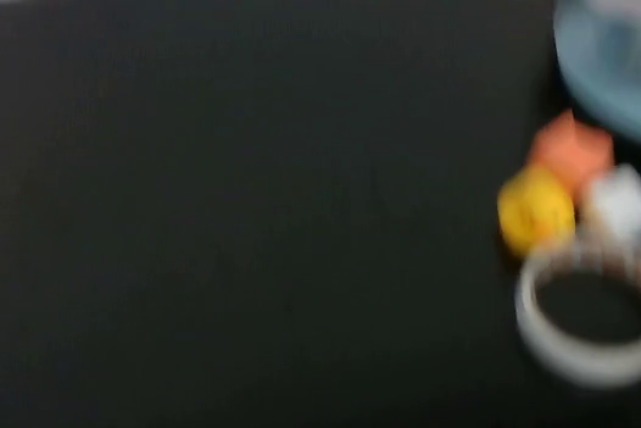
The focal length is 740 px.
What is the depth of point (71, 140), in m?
0.509
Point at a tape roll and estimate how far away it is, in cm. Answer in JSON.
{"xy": [586, 365], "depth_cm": 43.7}
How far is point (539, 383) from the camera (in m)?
0.434
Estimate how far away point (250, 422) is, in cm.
40.4
